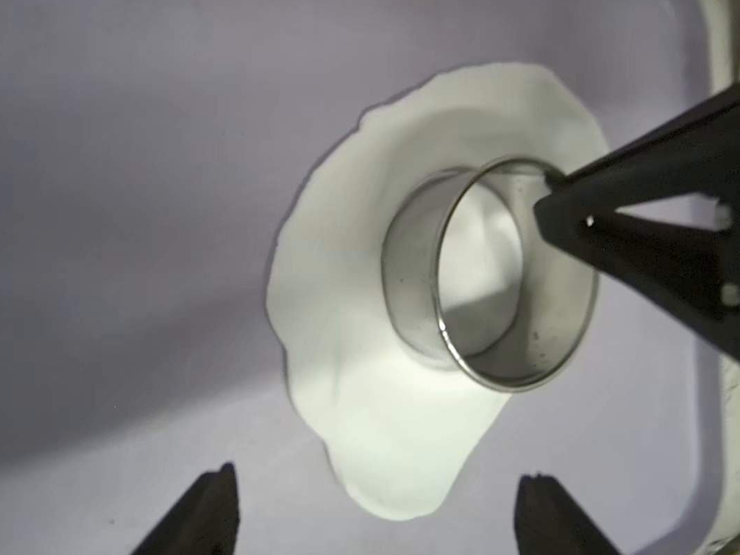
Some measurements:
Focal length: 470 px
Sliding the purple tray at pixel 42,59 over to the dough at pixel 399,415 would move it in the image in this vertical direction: down.
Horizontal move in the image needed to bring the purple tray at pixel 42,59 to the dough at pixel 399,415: right.
